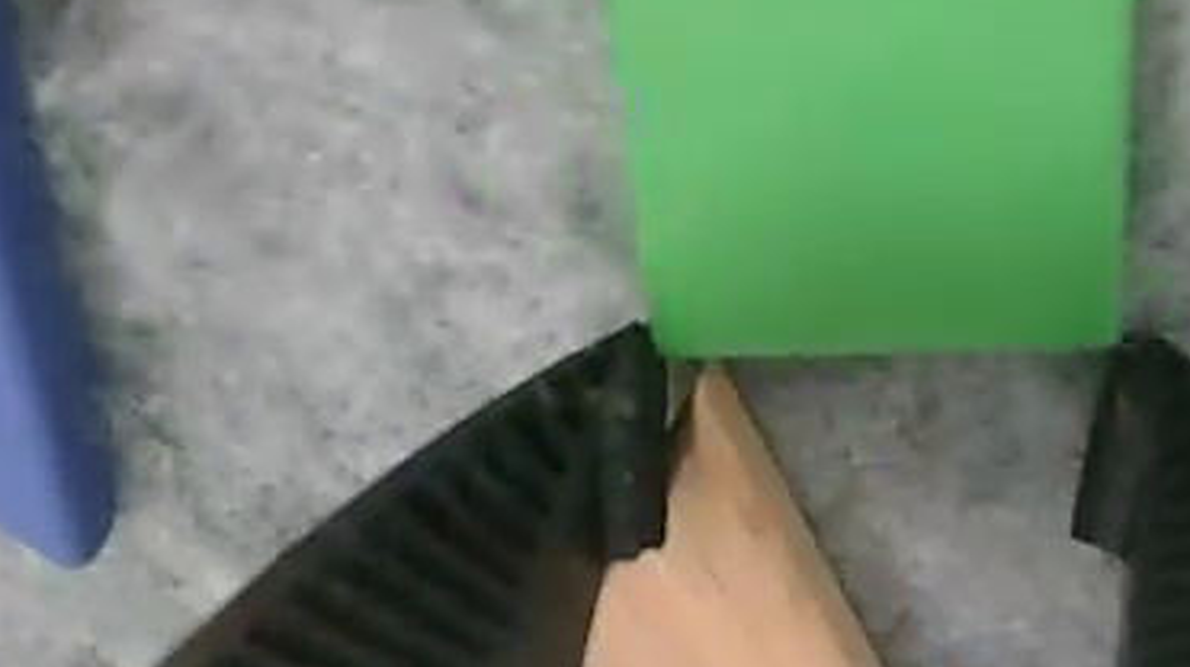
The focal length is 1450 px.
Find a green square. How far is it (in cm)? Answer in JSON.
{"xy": [877, 72], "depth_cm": 10.1}
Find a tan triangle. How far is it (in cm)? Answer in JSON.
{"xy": [726, 626], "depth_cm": 12.8}
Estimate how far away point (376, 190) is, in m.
0.116
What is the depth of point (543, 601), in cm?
9.7
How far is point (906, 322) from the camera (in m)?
0.110
